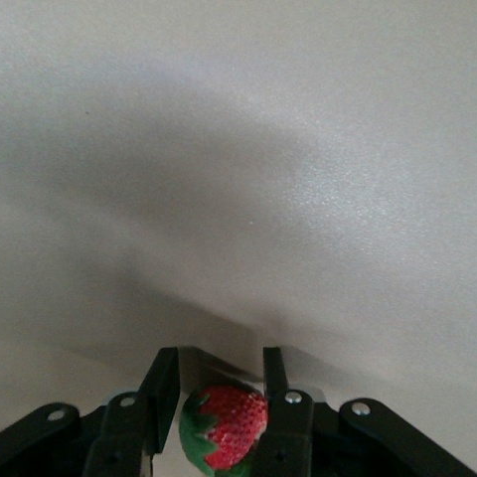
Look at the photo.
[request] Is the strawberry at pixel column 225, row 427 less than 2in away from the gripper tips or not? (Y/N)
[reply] Y.
